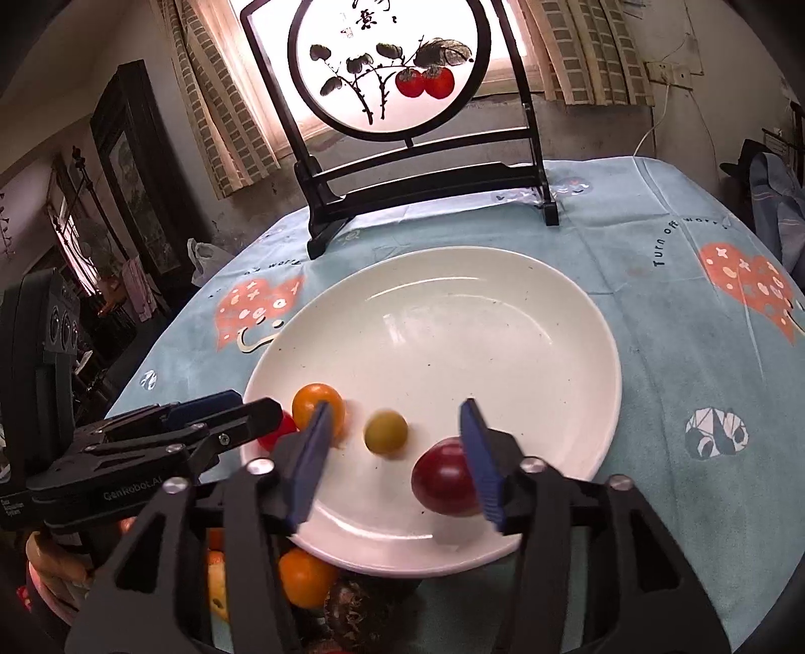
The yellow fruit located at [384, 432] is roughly 25 mm across.
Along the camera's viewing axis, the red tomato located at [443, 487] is 122 mm out.
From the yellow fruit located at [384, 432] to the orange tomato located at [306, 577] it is 95 mm.
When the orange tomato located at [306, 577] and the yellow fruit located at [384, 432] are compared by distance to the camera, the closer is the orange tomato.
